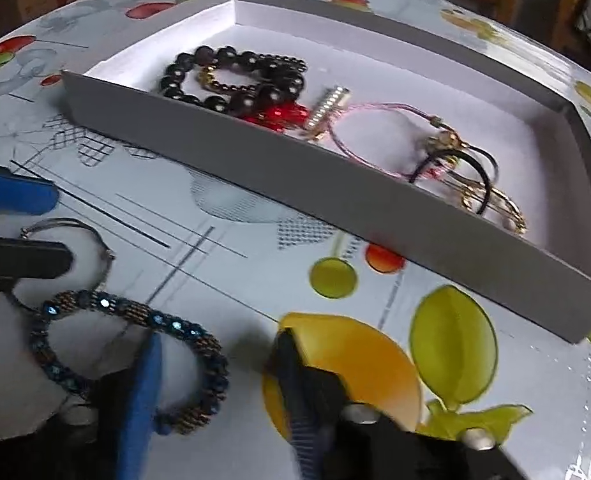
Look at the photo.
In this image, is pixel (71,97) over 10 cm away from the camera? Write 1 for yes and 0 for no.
1
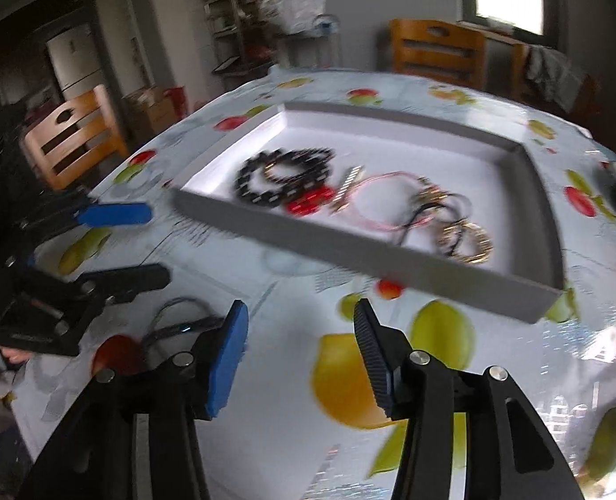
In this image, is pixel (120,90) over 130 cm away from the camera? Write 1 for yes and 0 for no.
1
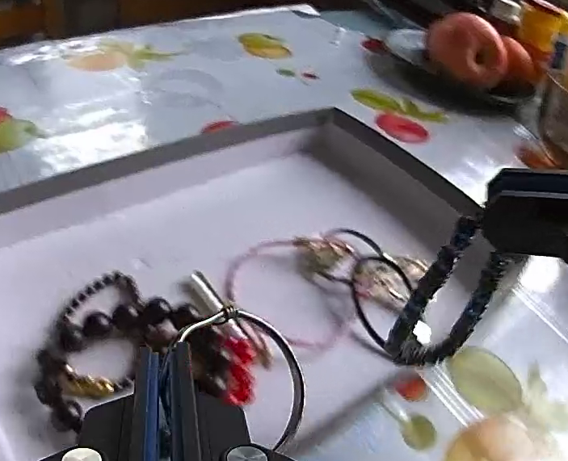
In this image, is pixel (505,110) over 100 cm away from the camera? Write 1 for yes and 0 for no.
0
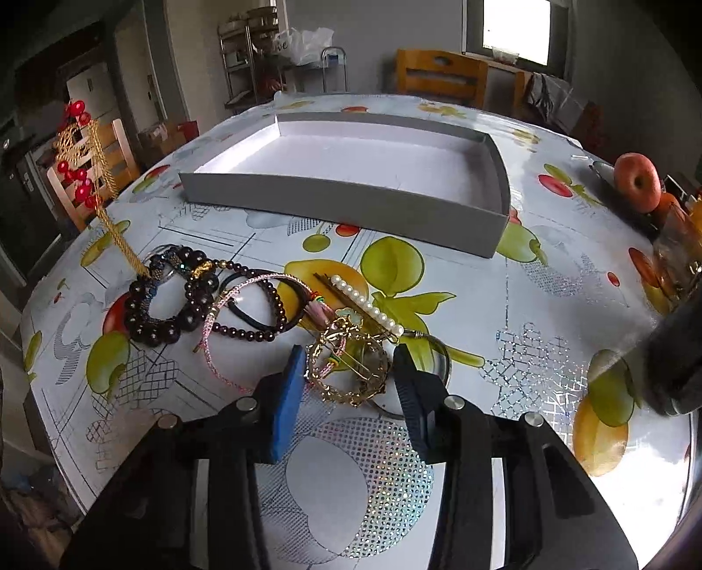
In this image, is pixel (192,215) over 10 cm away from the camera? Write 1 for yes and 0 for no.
1
